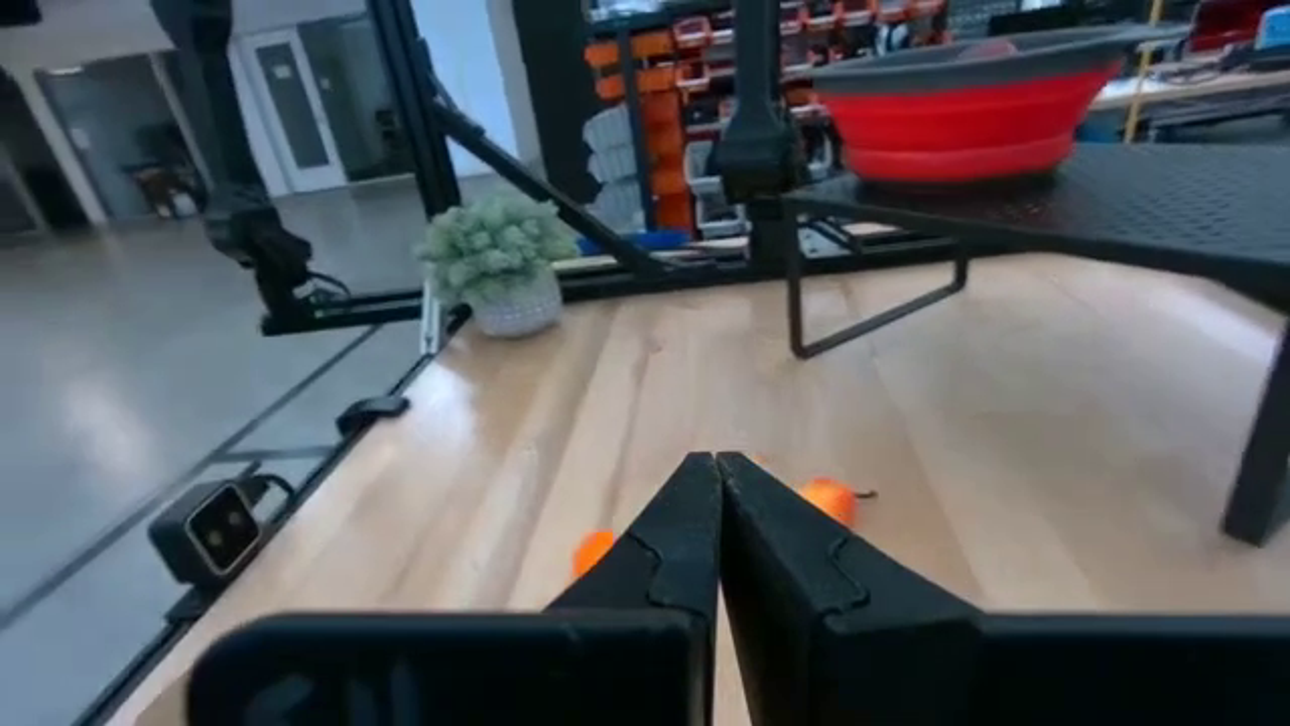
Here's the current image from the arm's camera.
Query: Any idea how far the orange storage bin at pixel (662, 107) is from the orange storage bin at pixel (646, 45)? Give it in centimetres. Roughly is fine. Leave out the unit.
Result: 25
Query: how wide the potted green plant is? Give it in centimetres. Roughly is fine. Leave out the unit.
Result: 15
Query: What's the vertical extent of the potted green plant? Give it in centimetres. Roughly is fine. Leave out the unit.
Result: 14
